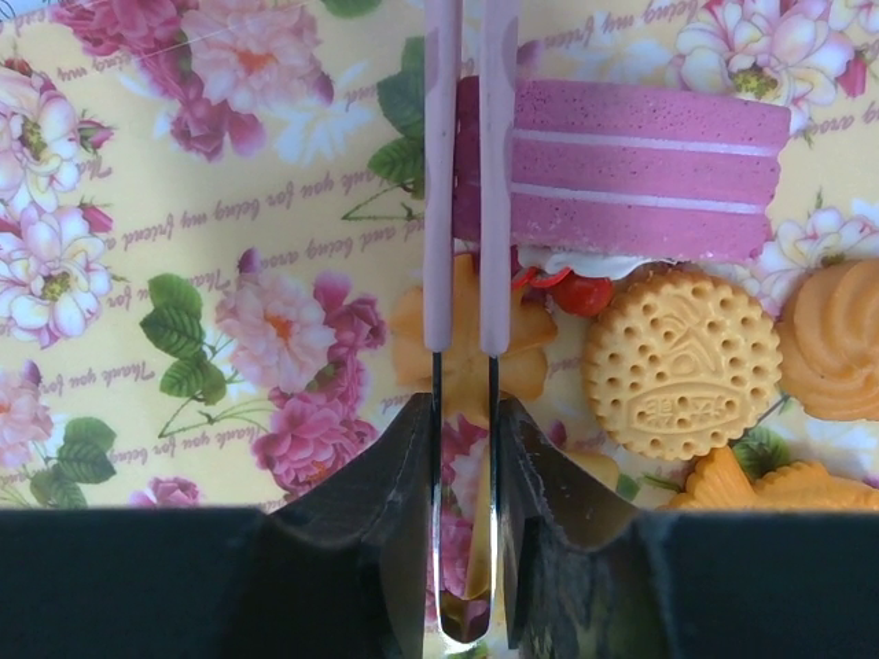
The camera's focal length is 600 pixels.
1. If the picture were reflected across its vertical centre line, is the orange star-like biscuit near column 534, row 328 then to the left or right of the swirl biscuit near column 865, row 328?
right
2. To drag a selection box from the center of the orange star-like biscuit near column 534, row 328 to the center of the pink cake slice near column 644, row 161 in top-origin pixel coordinates, would the y displacement be negative or positive?
negative
3. Taking the top-left corner as the origin, which would have the maximum y pixel coordinate, the pink cake slice near column 644, row 161 or the swirl biscuit near column 865, row 328?
the swirl biscuit
4. Sliding the pink cake slice near column 644, row 161 straight sideways in the image until it meets the swirl biscuit near column 865, row 328, which direction would it travel: left or right?
right
5. If I flick the pink cake slice near column 644, row 161 sideways toward whichever left-or-right border of the image is closest, does it go left or right?
right
